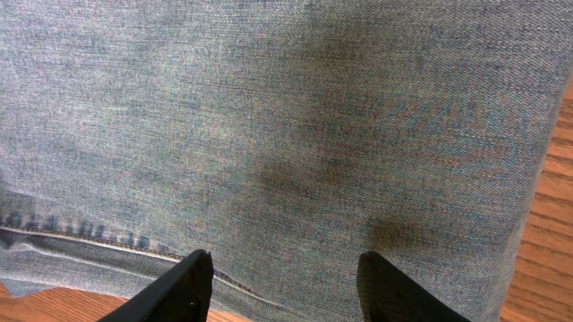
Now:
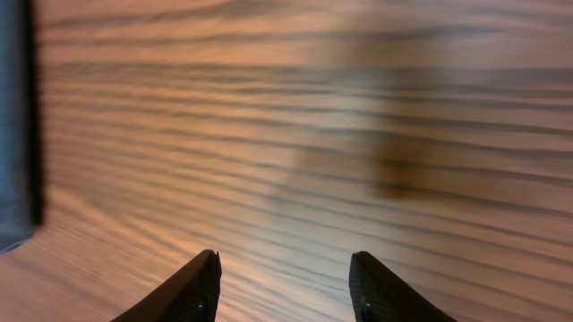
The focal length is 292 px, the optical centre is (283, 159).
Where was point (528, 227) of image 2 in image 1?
[564, 216]
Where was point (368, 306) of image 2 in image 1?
on the gripper
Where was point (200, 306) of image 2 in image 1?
on the gripper
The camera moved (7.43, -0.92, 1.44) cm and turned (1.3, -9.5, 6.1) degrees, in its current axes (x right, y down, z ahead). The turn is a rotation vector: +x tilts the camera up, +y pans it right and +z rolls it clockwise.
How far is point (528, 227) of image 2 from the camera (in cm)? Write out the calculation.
In image 1: (564, 216)
Lens distortion: small
Corrected for the turn = (564, 216) rotated by (-1.3, 9.5, -6.1) degrees = (684, 196)
Parallax in x = 684 - 528 = 156 px
Pixels from centre = 684 - 283 = 401 px
Depth = (focal length × move right - pixels from centre × move ahead) / parallax = (292 × 7.43 - 401 × 1.44) / 156 = (2169.56 - 577.44) / 156 = 1592.12 / 156 = 10.2 cm
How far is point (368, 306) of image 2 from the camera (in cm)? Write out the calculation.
In image 1: it moves with the camera, so can't triangulate
Depth by eye ≈ 7.8 cm
